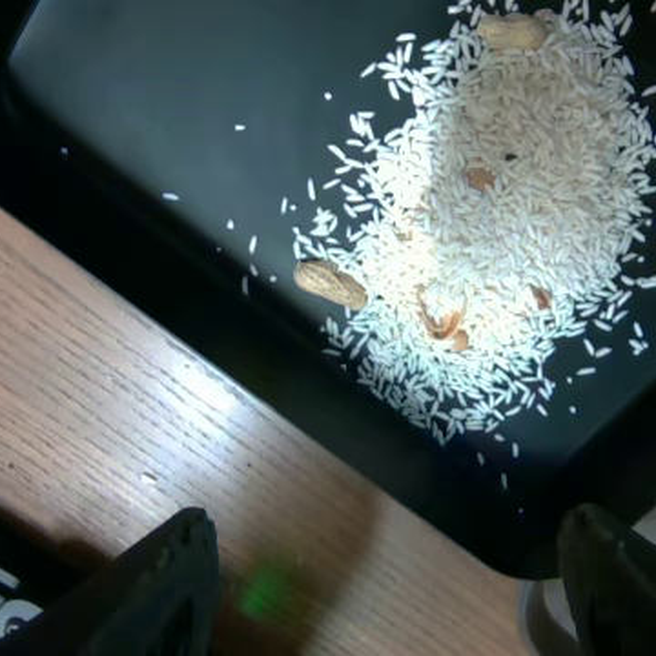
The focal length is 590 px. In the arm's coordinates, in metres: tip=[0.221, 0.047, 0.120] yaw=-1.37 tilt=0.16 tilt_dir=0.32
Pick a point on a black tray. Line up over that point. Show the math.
Black tray: at (81, 119)
Where the gripper would land: (388, 317)
Error right in the picture ≈ -0.107 m
Error up in the picture ≈ 0.068 m
Picture right, in the arm's axes = (cos(yaw), sin(yaw)) = (cos(-1.37), sin(-1.37)) = (0.199, -0.980)
Picture up, in the arm's axes = (-sin(yaw), cos(yaw)) = (0.980, 0.199)
Move = error right × picture right + error up × picture up = -0.107 × (0.199, -0.980) + 0.068 × (0.980, 0.199) = (0.045, 0.118) m
Target = tip + move = (0.221, 0.047) + (0.045, 0.118) = (0.266, 0.165) m
Length of the move = √(0.045² + 0.118²) = 0.126 m
Lined up before the move (within 0.02 m)? 0.126 ≥ 0.02, so no
